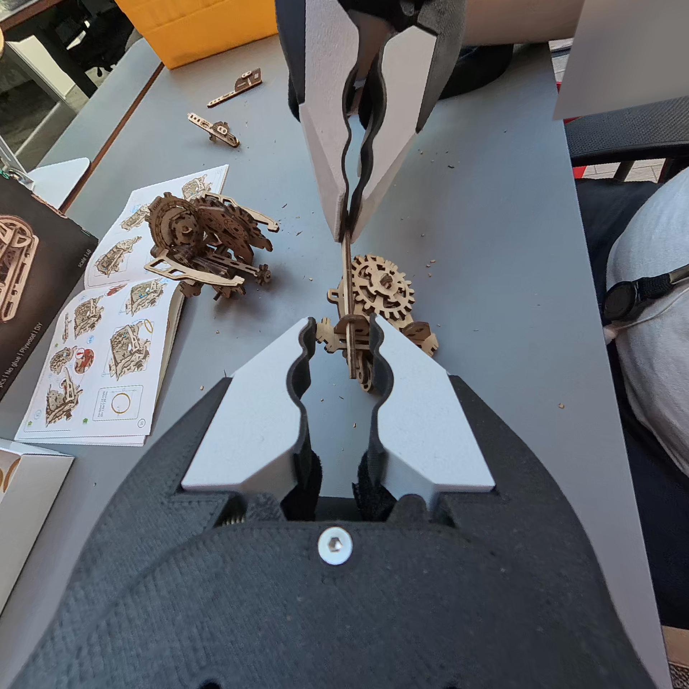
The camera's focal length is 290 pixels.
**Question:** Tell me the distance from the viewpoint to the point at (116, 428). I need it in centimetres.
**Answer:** It's about 21.8 centimetres away.

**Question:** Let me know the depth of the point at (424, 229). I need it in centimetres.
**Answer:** 21.9 centimetres, roughly.

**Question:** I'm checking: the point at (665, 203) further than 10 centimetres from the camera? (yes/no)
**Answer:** Yes.

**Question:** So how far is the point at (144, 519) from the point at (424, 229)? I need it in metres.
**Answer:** Best guess: 0.226 metres.

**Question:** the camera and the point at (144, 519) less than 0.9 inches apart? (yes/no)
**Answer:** No.

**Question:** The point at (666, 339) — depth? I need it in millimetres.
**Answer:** 196 millimetres.

